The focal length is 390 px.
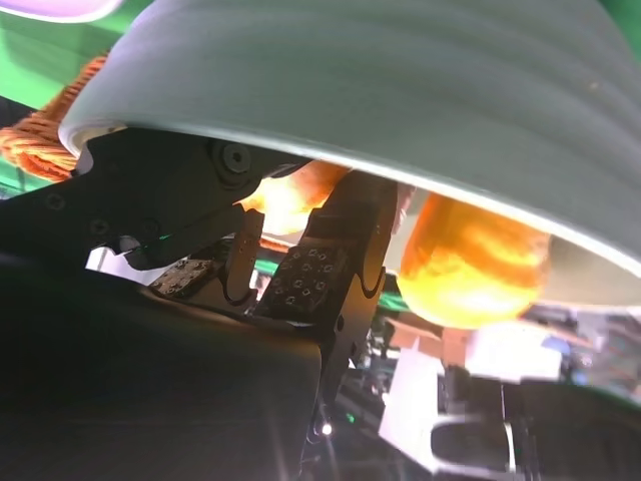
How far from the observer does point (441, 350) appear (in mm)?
2252

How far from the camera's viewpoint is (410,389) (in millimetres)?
2573

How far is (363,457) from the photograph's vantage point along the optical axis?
4.56 meters

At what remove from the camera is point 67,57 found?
0.28 metres

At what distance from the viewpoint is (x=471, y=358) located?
7.575ft

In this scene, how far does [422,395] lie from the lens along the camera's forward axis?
8.168 ft

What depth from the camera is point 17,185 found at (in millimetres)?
689

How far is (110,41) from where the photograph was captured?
24.3cm

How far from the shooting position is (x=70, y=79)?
0.33 m
